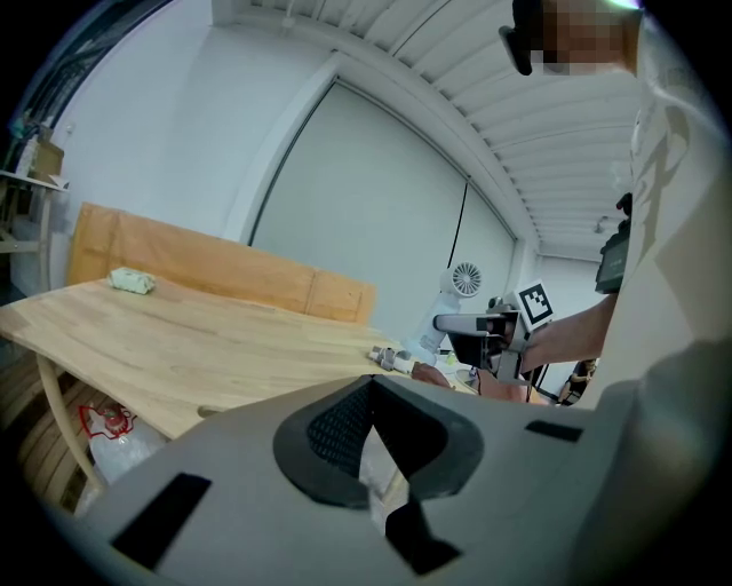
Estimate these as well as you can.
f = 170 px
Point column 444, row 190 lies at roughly 5.2 feet from the camera.
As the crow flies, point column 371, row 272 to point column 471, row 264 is 3.8 feet.
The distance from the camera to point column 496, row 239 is 7.3 feet.
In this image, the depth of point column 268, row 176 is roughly 2.7 feet.
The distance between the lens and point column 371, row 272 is 4.5 feet.
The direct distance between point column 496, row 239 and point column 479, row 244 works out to 1.8 feet.
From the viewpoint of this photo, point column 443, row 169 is 5.0 feet away.
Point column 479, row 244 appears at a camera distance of 6.6 feet.
